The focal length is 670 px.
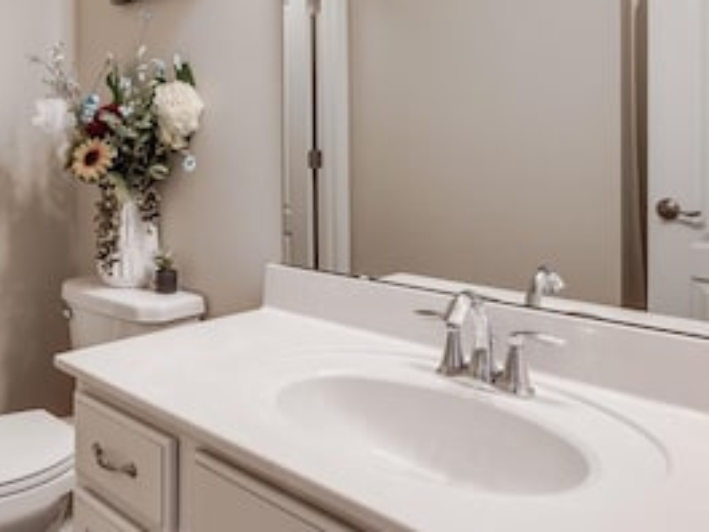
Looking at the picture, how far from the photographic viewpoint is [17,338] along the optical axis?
1.94 m

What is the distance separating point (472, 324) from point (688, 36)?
522 millimetres

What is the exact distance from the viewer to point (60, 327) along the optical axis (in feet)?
6.70

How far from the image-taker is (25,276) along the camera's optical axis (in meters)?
1.93

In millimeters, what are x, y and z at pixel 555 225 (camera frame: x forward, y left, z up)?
(1198, -311, 78)

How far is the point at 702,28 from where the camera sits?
102cm

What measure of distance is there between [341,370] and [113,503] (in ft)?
1.35

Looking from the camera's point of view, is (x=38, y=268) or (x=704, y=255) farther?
(x=38, y=268)

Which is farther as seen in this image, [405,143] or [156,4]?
[156,4]

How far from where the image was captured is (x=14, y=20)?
5.81 feet

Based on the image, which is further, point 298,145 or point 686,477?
point 298,145

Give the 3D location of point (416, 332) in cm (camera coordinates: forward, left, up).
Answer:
(131, -9, -11)

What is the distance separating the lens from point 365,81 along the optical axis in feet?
4.52

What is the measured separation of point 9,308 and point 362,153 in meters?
1.22

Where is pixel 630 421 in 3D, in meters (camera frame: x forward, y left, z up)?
(1.01, -0.34, -0.19)

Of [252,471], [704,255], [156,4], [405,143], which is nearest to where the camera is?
[252,471]

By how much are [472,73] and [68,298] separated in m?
1.17

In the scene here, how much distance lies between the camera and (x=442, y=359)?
1.15 meters

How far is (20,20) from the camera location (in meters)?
1.79

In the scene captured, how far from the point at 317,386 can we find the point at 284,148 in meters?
0.60

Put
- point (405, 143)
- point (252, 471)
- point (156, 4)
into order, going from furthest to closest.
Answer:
point (156, 4) → point (405, 143) → point (252, 471)

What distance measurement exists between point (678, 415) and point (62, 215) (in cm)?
168

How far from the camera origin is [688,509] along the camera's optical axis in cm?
79
